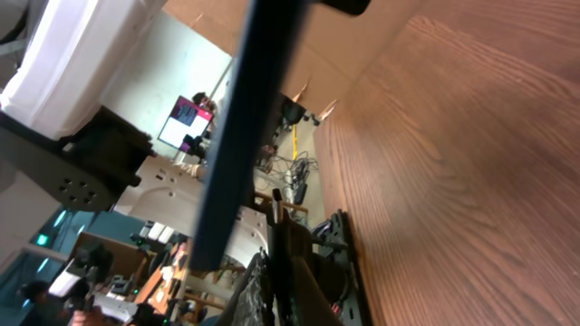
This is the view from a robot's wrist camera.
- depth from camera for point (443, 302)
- 34.2 cm
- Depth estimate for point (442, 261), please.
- 36.8 cm
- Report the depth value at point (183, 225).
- 34.7 cm
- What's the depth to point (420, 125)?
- 52.8 cm
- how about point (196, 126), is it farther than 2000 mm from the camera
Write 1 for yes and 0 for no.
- 1
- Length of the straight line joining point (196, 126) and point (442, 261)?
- 301.1 cm
